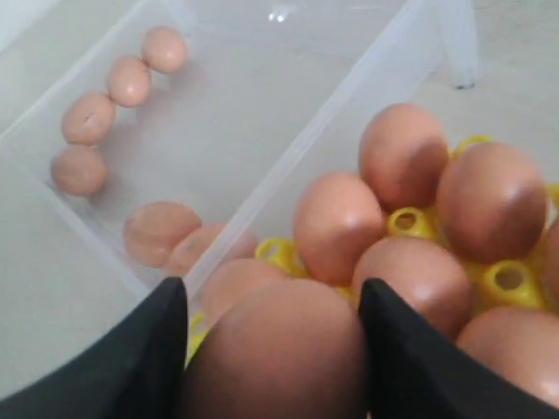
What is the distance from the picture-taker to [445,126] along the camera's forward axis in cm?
29.1

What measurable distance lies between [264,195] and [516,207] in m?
0.12

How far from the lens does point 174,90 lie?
46.2 cm

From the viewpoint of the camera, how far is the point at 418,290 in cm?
16.6

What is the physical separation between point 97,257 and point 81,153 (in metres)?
0.09

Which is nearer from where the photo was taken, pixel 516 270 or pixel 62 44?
pixel 516 270

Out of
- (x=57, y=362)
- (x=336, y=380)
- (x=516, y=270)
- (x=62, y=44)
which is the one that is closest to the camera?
(x=336, y=380)

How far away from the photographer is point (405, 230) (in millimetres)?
206

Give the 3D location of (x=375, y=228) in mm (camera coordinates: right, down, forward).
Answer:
(43, 9, 207)

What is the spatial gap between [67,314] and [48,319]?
1.7 cm

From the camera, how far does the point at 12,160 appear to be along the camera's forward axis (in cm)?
41.4

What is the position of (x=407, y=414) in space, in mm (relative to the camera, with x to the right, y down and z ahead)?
(23, 37, 85)

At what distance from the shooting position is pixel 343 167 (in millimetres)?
281

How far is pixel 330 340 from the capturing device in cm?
9.8

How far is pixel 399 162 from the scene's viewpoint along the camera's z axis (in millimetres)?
212

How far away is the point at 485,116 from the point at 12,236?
410mm

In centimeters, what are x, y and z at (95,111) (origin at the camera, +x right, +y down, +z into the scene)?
(-17.0, -9.1, 42.3)

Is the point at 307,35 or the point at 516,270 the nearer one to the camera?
the point at 516,270

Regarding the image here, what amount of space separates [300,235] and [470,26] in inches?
6.74

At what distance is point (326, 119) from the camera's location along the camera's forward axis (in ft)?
0.81

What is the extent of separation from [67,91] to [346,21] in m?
0.28

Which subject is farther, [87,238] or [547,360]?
[87,238]

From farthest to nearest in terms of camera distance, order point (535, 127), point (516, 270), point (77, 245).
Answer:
point (77, 245) → point (535, 127) → point (516, 270)
